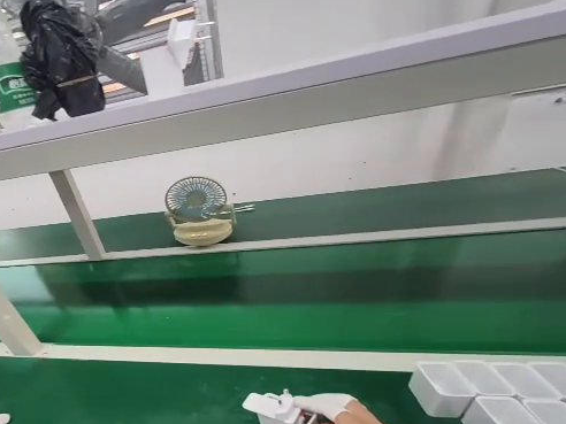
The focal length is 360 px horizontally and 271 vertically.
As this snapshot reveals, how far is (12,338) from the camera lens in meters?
0.458

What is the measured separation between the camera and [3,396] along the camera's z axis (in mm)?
397

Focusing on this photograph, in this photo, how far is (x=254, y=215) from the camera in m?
2.756

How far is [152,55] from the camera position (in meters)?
0.413

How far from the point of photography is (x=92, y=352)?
502 mm

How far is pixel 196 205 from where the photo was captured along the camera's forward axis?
96.0 centimetres

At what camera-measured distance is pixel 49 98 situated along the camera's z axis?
383mm
